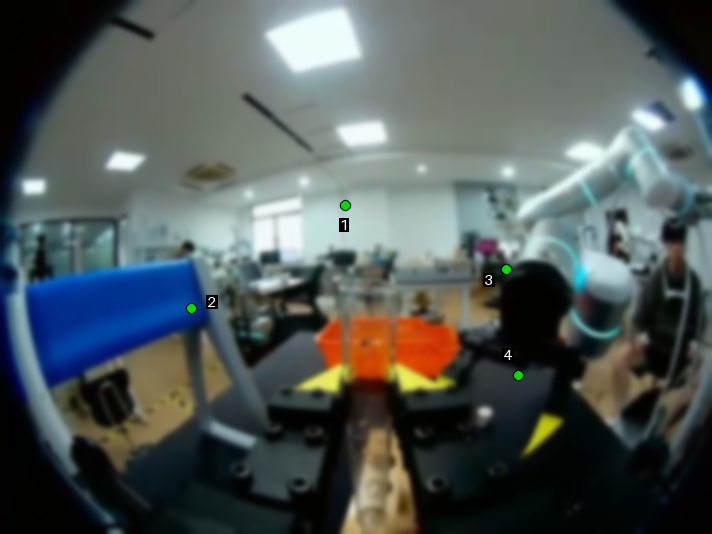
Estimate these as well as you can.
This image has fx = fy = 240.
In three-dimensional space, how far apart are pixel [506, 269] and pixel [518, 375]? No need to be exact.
about 408 cm
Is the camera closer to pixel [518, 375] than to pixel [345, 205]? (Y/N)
Y
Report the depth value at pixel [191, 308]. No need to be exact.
about 19 cm
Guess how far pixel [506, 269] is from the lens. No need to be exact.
about 379 cm
